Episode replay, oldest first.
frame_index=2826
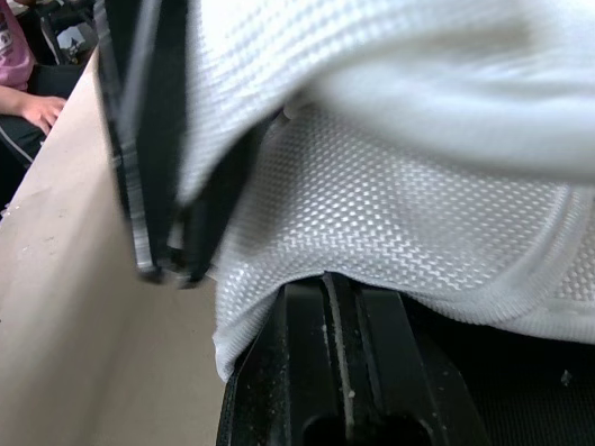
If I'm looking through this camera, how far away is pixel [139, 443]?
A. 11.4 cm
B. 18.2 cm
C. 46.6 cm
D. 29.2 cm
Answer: A. 11.4 cm
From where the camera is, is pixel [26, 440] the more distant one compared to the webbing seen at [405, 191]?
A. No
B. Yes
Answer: B. Yes
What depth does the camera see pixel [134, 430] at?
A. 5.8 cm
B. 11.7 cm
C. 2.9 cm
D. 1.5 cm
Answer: B. 11.7 cm
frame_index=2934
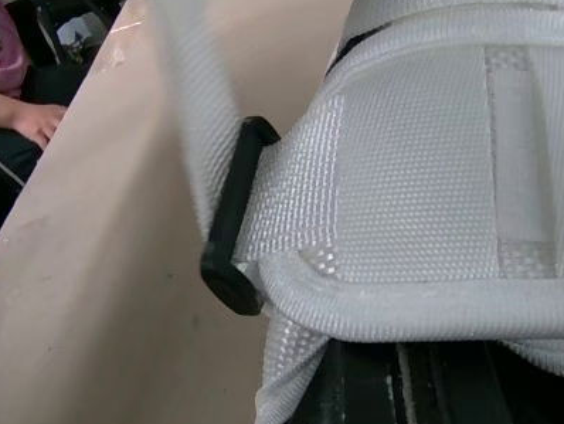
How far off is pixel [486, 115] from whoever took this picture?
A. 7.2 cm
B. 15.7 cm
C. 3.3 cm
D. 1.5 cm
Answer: A. 7.2 cm
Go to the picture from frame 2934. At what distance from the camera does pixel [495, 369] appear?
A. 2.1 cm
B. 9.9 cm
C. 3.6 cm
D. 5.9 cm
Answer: D. 5.9 cm
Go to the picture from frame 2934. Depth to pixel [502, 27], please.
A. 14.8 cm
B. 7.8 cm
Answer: B. 7.8 cm
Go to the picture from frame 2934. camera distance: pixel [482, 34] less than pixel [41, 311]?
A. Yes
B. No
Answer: A. Yes
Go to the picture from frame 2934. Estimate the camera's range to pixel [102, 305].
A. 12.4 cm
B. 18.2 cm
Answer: B. 18.2 cm
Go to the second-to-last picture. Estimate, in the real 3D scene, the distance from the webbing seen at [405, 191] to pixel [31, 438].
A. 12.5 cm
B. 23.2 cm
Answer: A. 12.5 cm
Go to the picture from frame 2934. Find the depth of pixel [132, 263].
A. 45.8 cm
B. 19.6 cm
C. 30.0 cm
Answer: B. 19.6 cm
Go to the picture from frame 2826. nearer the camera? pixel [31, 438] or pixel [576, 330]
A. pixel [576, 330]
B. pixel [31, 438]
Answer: A. pixel [576, 330]
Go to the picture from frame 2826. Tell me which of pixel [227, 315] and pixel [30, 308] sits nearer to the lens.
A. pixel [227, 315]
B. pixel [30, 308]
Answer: A. pixel [227, 315]
